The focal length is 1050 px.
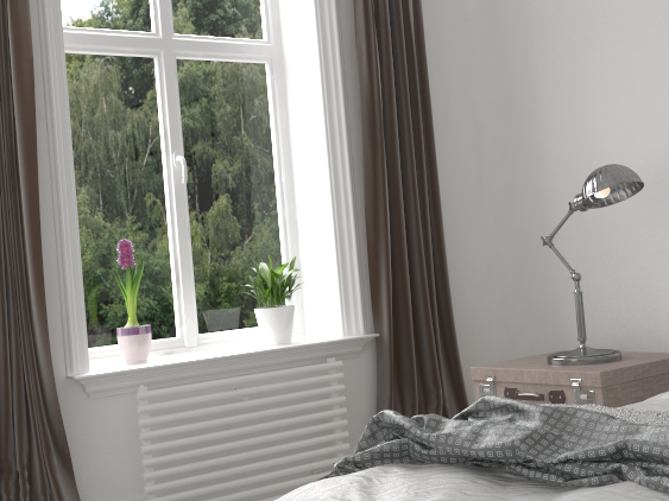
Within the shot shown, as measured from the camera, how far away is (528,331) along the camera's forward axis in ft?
15.5

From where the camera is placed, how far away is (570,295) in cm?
450

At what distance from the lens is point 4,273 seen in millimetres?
3585

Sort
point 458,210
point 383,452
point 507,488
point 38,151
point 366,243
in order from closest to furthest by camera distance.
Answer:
point 507,488 → point 383,452 → point 38,151 → point 366,243 → point 458,210

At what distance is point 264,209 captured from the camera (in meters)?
4.67

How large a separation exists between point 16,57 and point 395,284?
70.2 inches

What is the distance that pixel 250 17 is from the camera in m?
4.69

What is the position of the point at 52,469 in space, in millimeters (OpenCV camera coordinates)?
(-935, 729, 3586)

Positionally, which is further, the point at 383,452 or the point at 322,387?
the point at 322,387

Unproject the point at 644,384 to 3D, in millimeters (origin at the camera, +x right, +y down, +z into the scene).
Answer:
(1071, 462, 3597)

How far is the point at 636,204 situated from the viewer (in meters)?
4.18

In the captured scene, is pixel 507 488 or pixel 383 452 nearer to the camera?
pixel 507 488

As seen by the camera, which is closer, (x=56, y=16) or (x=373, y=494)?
(x=373, y=494)

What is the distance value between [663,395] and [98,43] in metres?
2.58

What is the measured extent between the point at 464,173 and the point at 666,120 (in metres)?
1.10

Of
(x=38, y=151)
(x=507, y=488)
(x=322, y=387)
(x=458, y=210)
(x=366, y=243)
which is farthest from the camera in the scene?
(x=458, y=210)

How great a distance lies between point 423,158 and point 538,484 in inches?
102

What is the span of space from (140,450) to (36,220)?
2.92 ft

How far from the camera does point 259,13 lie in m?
4.72

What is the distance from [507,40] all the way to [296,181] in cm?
115

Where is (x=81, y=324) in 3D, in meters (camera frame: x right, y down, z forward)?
(-0.90, 0.26, 3.82)

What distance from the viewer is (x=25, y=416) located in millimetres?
3589

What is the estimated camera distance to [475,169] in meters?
4.92
